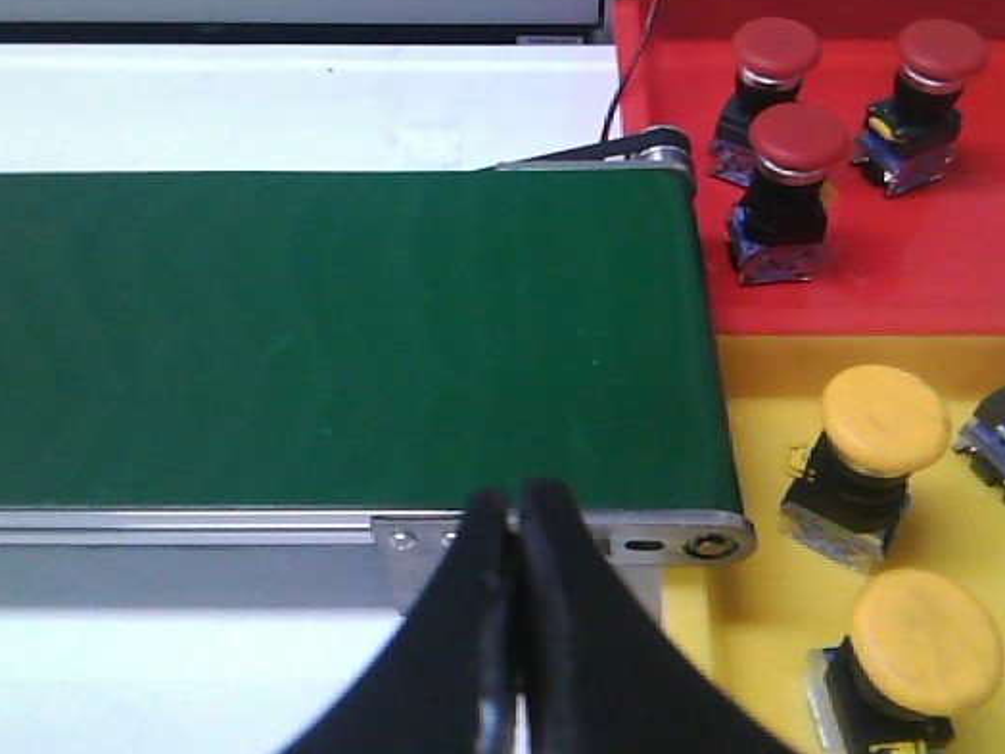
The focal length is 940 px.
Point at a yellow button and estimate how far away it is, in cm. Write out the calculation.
Pixel: (927, 641)
Endpoints: (879, 689), (971, 597)
Size in pixels = √((971 − 879)² + (689 − 597)²) = 130 px
Physical size ≈ 3.6 cm
Distance = focal length × physical size / size in pixels = 940 × 3.6 / 130 = 26.0 cm
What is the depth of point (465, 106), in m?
0.513
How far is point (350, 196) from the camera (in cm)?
36.8
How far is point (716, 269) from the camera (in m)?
0.429
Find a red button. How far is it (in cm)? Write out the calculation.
Pixel: (777, 47)
Endpoints: (735, 48), (819, 48)
Size in pixels = 819 − 735 = 84 px
Physical size ≈ 3.6 cm
Distance = focal length × physical size / size in pixels = 940 × 3.6 / 84 = 40.3 cm
